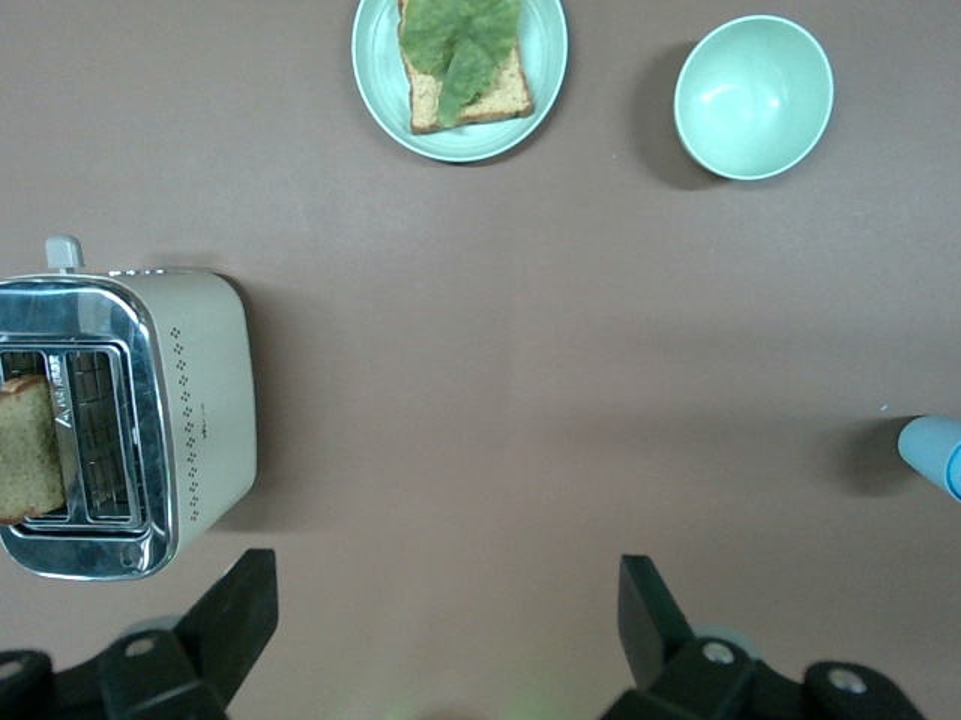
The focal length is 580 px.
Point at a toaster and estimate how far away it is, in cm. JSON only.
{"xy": [141, 351], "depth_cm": 43.8}
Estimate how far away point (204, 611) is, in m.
0.118
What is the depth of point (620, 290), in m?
0.588
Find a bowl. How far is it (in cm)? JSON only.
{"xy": [756, 83], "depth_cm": 53.0}
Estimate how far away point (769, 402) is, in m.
0.602
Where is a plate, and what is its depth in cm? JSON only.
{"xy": [542, 29], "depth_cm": 53.7}
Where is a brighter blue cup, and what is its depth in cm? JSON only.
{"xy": [928, 441], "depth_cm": 55.4}
